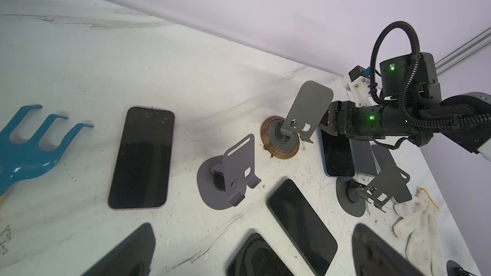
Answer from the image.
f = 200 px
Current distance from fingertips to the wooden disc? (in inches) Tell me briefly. About 12.1 inches from the wooden disc.
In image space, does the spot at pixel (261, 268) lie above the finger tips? No.
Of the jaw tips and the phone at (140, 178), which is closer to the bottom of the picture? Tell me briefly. The jaw tips are closer to the bottom edge than the phone at (140, 178).
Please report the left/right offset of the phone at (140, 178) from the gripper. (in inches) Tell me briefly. For the phone at (140, 178): 6.5 inches to the left.
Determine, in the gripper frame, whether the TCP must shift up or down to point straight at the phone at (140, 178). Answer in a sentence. For pointing at the phone at (140, 178), the required vertical shift in the gripper's frame is down.
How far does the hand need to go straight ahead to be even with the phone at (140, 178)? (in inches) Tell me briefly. Looks like 6.1 inches.
